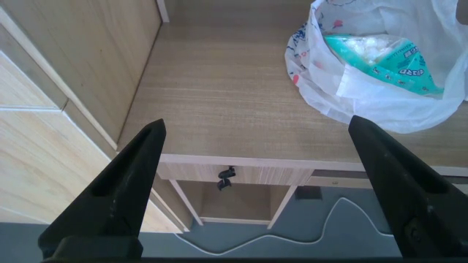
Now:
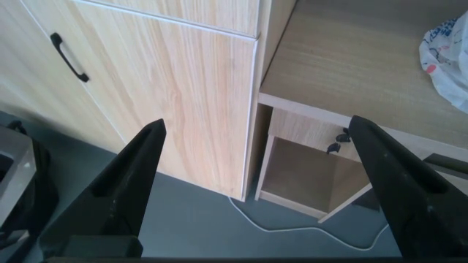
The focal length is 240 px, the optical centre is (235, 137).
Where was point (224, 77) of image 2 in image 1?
[64, 146]
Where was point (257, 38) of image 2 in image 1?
[63, 107]
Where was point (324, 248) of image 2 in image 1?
[278, 253]
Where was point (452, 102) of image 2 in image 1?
[320, 110]
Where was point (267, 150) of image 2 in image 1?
[176, 188]
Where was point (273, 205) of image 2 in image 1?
[221, 225]
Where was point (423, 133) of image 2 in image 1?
[294, 154]
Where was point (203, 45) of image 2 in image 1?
[11, 124]
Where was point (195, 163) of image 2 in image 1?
hidden
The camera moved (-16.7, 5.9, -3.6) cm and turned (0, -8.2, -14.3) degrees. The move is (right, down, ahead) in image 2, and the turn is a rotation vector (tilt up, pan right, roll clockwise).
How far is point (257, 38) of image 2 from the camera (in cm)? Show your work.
In image 1: (63, 107)
Lens distortion: small
Without the rotation = (63, 107) rotated by (0, 8.2, 14.3) degrees = (121, 75)
Disparity in x = 121 - 257 = -136 px
Pixels from centre = 121 - 235 = -114 px
Depth = (focal length · move right - pixels from centre · move ahead) / disparity = (240 · (-16.7) - (-114) · (-3.6)) / (-136) = (-4008 - 410.4) / (-136) = -4418.4 / (-136) = 32.5 cm
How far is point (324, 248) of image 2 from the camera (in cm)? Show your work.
In image 1: (278, 253)
Lens distortion: small
Without the rotation = (278, 253) rotated by (0, 8.2, 14.3) degrees = (283, 268)
Disparity in x = 283 - 324 = -41 px
Pixels from centre = 283 - 235 = 48 px
Depth = (focal length · move right - pixels from centre · move ahead) / disparity = (240 · (-16.7) - 48 · (-3.6)) / (-41) = (-4008 - (-172.8)) / (-41) = -3835.2 / (-41) = 93.5 cm
